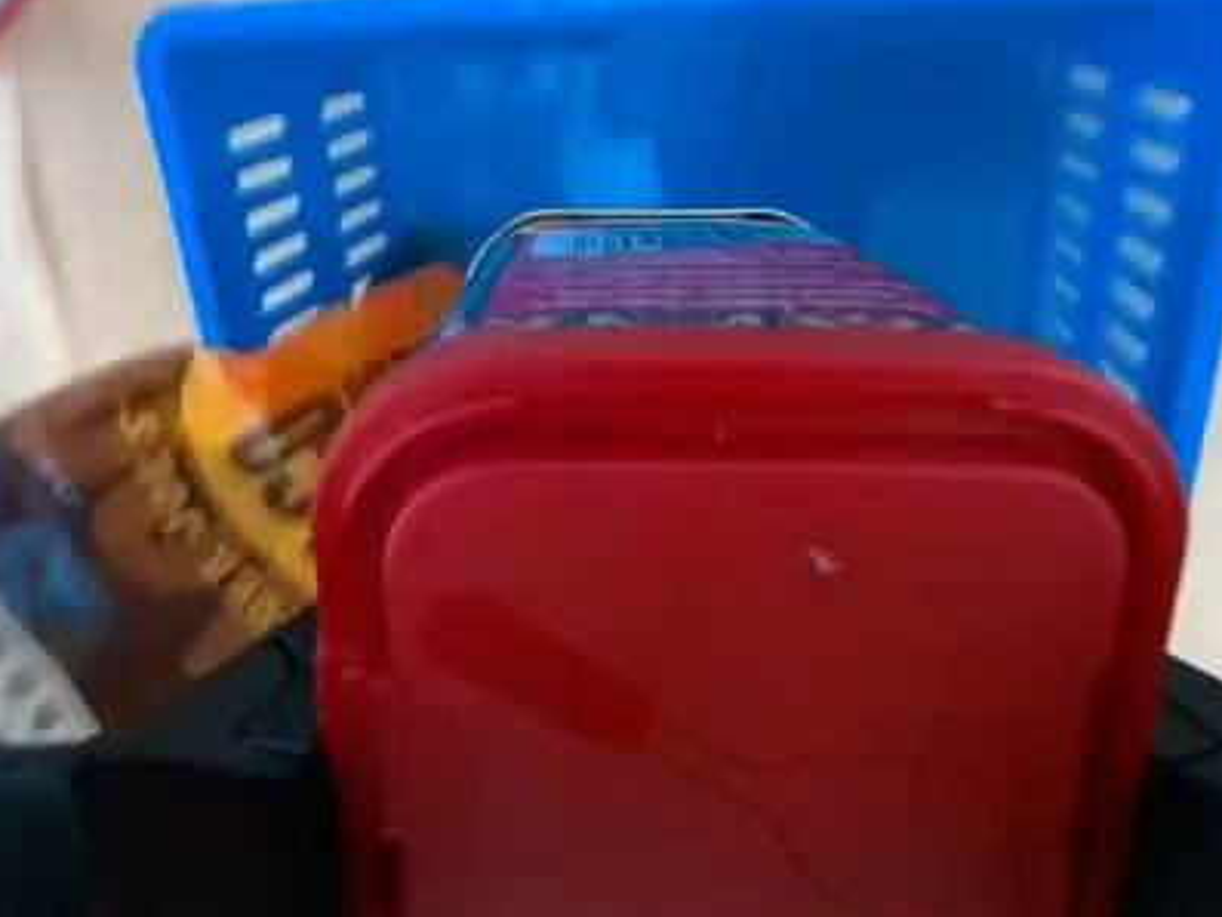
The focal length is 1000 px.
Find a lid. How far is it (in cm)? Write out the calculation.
Position in the image: (752, 573)
Edges: (324, 627), (1165, 627)
Span in the image = 1165 − 324 = 841 px
Physical span ≈ 4.6 cm
Depth = focal length × physical span / span in the image = 1000 × 4.6 / 841 = 5.5 cm
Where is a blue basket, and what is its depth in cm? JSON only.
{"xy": [989, 106], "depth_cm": 17.5}
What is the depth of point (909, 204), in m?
0.186
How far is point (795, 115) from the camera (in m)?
0.184
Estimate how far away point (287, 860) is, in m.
0.053
